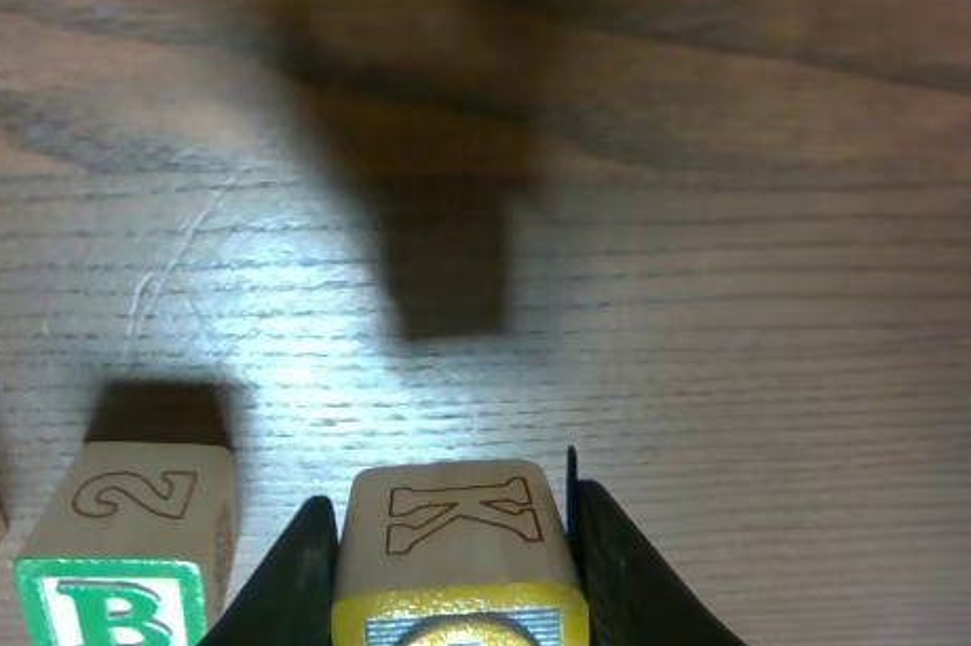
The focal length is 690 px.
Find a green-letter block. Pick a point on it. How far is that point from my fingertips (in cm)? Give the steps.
Where the fingertips would meet: pixel (437, 552), depth ≈ 9.5 cm
Green-letter block: pixel (115, 611), depth ≈ 11.5 cm
Ahead = object depth - fingertip depth = 11.5 - 9.5 = 2.0 cm
Right of the fingertips ≈ -5.5 cm
Down from the fingertips ≈ 1.8 cm
Distance = √(ahead² + right² + down²) = √(2.0² + (-5.5)² + 1.8²) = 6.1 cm
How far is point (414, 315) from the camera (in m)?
0.13
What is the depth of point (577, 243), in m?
0.12
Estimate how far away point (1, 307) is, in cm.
12.1
